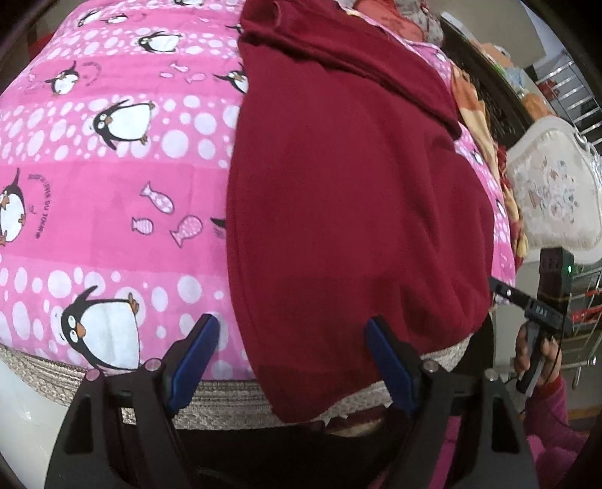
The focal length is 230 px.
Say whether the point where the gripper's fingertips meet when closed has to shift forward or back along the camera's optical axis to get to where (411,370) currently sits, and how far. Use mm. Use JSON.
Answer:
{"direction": "back", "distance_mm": 60}

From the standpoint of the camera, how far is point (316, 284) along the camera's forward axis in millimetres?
134

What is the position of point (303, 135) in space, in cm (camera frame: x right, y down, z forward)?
(1.0, -9.0, 15.5)

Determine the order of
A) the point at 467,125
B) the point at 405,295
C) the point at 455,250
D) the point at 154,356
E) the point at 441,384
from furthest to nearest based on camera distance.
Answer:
the point at 467,125, the point at 455,250, the point at 405,295, the point at 154,356, the point at 441,384

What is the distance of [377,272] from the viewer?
15.0 cm

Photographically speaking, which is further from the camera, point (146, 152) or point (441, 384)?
point (146, 152)

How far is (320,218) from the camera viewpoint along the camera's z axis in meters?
0.14

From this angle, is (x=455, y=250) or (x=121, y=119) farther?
(x=455, y=250)

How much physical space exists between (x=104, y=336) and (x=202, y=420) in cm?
8.0

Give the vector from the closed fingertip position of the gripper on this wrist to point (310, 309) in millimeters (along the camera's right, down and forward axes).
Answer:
(11, -4, 0)

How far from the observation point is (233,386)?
0.398 ft

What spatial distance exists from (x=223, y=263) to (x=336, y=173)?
100mm

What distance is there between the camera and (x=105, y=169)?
0.348 feet

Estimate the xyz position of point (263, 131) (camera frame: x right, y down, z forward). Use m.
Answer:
(-0.019, -0.089, 0.146)

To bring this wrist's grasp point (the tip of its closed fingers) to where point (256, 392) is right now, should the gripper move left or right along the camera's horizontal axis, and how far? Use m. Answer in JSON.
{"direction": "left", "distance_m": 0.022}

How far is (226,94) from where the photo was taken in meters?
0.15

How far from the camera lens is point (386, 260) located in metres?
0.15

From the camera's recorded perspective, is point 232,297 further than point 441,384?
Yes

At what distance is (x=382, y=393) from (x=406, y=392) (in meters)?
0.12

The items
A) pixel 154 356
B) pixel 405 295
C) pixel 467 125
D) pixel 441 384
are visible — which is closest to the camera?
pixel 441 384

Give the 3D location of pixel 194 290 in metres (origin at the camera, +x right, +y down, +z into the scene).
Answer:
(-0.054, 0.019, 0.120)

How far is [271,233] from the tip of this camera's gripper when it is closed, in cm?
5.0

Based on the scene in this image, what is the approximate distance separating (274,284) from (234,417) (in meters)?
0.09

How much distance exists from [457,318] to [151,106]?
0.991ft

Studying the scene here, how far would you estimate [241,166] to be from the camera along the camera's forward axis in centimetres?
13.6

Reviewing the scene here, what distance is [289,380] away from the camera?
4.70 inches
